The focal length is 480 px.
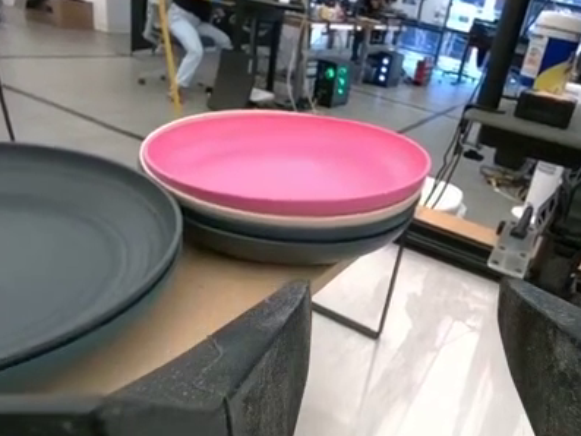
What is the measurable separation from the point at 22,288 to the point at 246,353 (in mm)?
203

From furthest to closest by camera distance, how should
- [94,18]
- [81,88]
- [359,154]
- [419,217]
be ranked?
[94,18] → [81,88] → [419,217] → [359,154]

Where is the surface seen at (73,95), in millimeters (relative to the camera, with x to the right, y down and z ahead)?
(-1615, -924, 3868)

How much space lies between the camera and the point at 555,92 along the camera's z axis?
0.98 metres

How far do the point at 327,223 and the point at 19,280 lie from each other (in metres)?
0.15

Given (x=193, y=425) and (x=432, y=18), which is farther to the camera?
(x=432, y=18)

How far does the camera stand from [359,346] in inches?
18.31

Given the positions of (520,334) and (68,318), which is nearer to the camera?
(520,334)

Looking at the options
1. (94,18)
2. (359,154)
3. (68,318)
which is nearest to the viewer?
(68,318)

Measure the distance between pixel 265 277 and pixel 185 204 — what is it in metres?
0.06

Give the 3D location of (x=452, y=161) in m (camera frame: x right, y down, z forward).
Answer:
(0.374, -0.130, 1.051)

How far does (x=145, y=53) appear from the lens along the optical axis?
553.3cm

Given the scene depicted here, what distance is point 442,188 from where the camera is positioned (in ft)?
3.90

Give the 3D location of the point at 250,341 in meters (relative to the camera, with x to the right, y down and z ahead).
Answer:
(-0.006, 0.020, 0.076)

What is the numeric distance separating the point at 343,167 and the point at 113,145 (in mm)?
2961

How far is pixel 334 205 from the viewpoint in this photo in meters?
0.26

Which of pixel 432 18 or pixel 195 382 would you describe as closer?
pixel 195 382

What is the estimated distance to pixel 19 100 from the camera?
3.68 meters

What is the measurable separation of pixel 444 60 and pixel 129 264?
5.30 m

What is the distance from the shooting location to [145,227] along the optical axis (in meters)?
0.26

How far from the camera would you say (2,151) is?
301 mm

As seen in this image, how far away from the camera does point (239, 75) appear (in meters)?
3.88

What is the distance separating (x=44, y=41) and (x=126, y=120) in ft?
8.80
